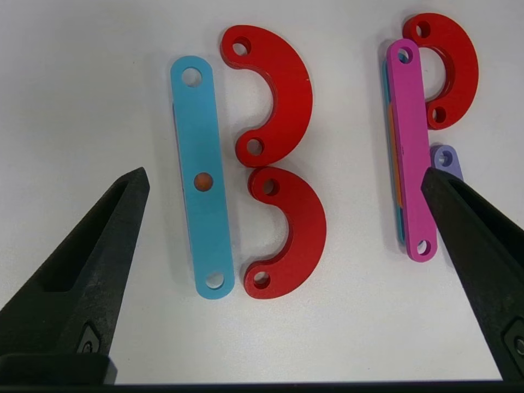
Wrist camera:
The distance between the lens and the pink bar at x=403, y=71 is 199 mm.
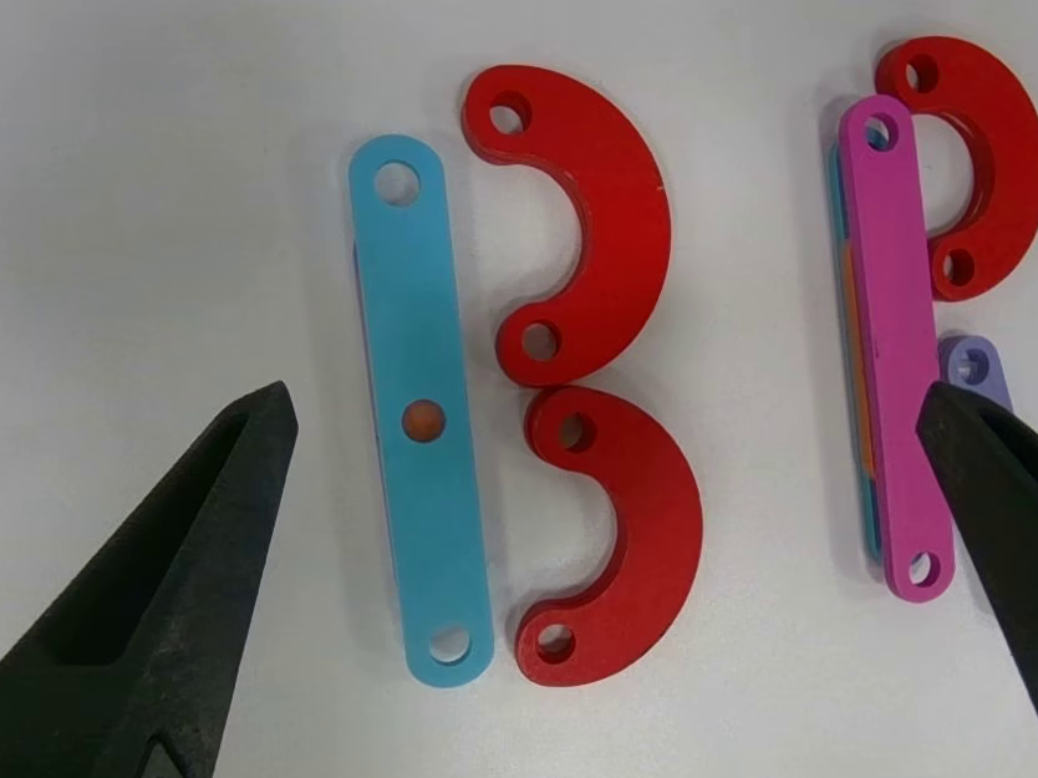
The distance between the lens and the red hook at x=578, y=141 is 183 mm.
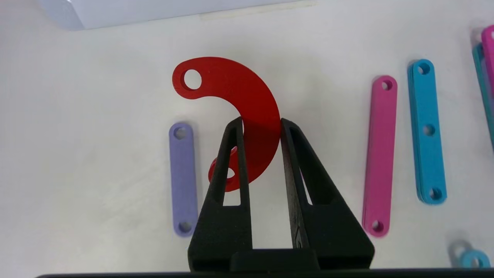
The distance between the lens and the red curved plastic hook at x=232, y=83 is 125 mm.
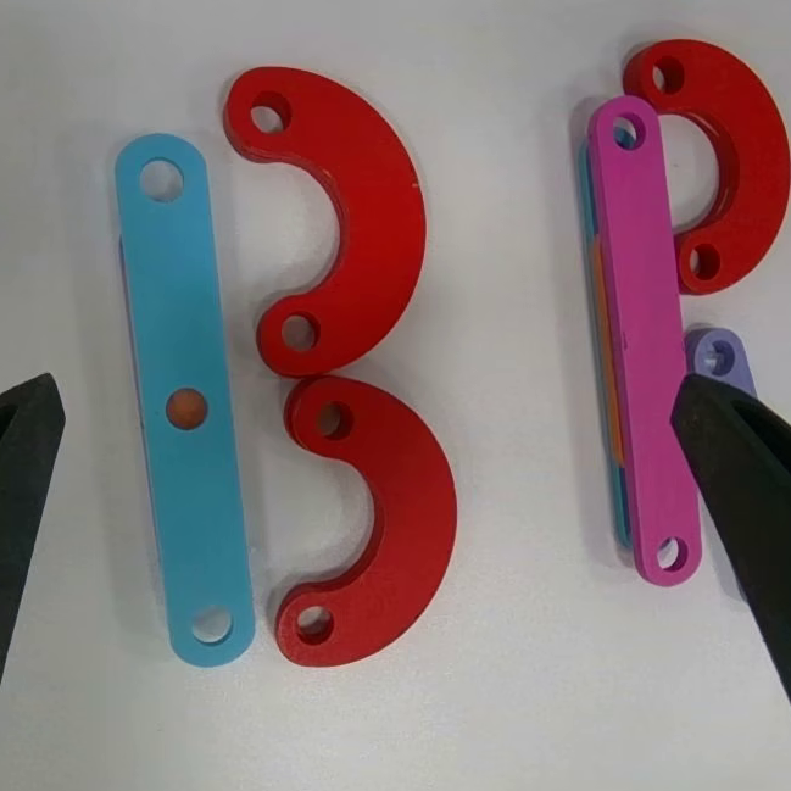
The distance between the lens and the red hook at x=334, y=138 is 186 mm.
